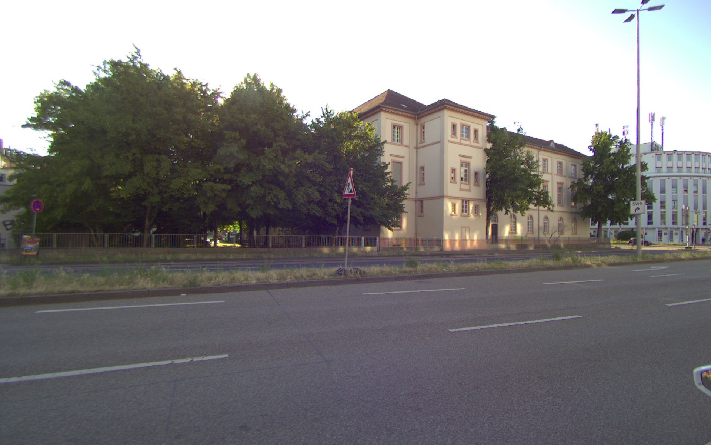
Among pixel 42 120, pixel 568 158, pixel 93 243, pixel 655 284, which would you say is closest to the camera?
pixel 655 284

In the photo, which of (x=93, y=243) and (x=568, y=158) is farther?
(x=568, y=158)

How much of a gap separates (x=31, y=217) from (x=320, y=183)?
1766cm

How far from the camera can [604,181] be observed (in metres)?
48.7

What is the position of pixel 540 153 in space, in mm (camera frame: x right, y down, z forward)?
(24446, -9288, 49004)

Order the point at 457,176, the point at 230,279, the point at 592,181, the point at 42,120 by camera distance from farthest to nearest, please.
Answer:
the point at 592,181
the point at 457,176
the point at 42,120
the point at 230,279

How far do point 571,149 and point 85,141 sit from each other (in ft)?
196

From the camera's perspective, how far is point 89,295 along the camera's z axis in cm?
715

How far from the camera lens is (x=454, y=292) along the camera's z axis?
8.60 metres

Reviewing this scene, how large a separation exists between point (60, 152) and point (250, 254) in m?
12.2

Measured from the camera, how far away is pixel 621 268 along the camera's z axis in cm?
1490

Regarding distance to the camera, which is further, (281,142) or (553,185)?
(553,185)

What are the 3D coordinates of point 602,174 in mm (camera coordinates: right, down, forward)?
(33323, -6591, 49698)

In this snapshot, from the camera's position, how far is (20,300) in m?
6.61

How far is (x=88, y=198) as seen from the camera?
22916 millimetres

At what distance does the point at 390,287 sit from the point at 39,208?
1871 cm

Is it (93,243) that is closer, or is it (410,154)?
(93,243)

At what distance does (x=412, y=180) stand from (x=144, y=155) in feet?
77.2

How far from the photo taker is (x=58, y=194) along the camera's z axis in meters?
18.5

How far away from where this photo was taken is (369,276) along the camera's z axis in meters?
10.4

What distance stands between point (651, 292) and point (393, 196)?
2225 centimetres

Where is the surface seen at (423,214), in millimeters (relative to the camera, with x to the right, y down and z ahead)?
(6241, -1010, 35070)

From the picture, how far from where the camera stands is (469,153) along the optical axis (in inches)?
1389
